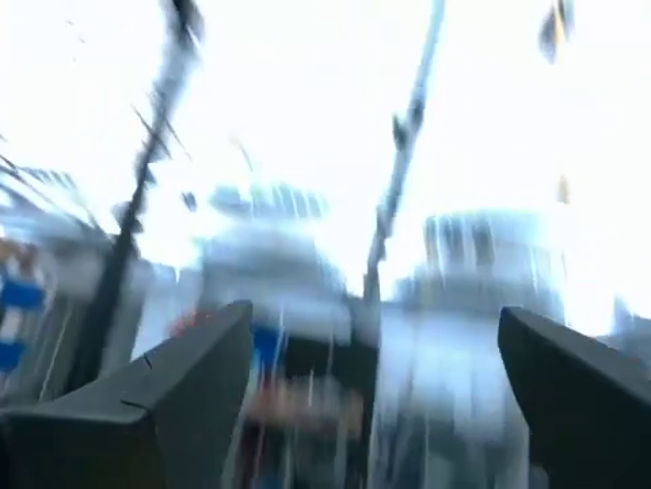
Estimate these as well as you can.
- depth reading for point (617,114): 1.95 metres.
- point (452,35) z distance from camera: 1.89 metres.
- real distance point (92,27) to point (617,114): 2.59 metres.
- proximity winner point (407,447) vs point (583,159): Point (583,159).
- camera proximity point (92,27) vs point (46,216): Point (92,27).
- distance camera to point (631,128): 1.98 metres.
- measured distance point (407,447) to point (583,159): 2.16 metres.
- point (631,128) / point (46,216) distance: 4.42 metres.
